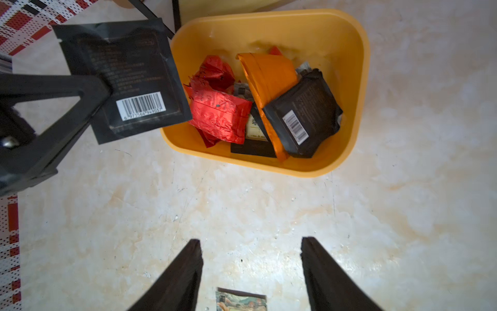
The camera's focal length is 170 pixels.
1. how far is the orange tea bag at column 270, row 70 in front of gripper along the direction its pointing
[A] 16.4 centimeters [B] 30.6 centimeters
A
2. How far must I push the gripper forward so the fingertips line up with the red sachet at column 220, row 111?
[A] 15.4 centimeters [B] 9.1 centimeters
A
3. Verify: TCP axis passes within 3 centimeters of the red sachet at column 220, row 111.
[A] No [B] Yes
A
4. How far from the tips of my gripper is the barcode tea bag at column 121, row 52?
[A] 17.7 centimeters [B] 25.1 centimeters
A
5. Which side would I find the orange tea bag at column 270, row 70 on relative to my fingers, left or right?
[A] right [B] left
A
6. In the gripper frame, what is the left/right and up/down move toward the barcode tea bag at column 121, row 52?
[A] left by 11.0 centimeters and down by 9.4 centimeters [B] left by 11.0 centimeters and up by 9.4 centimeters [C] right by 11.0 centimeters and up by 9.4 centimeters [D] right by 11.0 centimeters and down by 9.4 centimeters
B
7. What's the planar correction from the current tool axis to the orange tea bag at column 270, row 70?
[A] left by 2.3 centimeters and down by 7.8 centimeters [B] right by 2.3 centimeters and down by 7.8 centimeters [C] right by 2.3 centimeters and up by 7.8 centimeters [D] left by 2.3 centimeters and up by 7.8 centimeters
C
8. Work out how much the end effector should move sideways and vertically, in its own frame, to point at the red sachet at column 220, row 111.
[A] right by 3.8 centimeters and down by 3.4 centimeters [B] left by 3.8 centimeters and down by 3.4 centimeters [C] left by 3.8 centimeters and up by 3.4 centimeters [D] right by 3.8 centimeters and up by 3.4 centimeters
C
